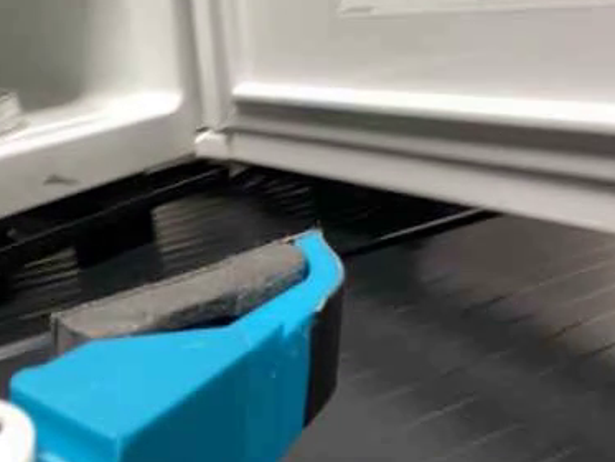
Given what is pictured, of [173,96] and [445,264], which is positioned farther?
[173,96]

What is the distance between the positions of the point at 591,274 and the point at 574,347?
0.066 m

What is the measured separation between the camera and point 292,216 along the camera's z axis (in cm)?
44.8

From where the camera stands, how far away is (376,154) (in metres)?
0.360

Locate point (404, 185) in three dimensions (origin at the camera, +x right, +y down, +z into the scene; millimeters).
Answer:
(45, -21, 353)

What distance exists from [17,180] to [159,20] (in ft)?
0.456

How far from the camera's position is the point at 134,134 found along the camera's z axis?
427 mm

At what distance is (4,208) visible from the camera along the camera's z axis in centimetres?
36.3

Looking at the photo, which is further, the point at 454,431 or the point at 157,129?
the point at 157,129

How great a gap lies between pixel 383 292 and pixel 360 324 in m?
0.032

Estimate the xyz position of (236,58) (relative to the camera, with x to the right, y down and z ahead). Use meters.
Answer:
(-0.040, -0.098, 0.416)

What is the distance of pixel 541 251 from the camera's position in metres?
0.371

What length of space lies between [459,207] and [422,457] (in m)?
0.229

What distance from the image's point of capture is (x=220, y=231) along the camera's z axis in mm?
433

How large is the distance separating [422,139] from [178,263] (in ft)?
0.474

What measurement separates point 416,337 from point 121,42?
0.922 feet

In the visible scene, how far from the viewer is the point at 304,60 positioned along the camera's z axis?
1.243 feet

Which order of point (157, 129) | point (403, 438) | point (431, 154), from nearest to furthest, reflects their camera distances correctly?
point (403, 438)
point (431, 154)
point (157, 129)

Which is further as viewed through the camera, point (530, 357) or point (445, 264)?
point (445, 264)

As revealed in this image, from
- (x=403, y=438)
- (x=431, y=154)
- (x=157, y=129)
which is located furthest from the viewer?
(x=157, y=129)

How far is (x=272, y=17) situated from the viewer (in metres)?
0.387

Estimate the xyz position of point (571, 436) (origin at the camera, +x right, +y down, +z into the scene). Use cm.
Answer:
(7.7, 6.0, 23.9)

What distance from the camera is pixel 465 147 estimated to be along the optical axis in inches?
12.53
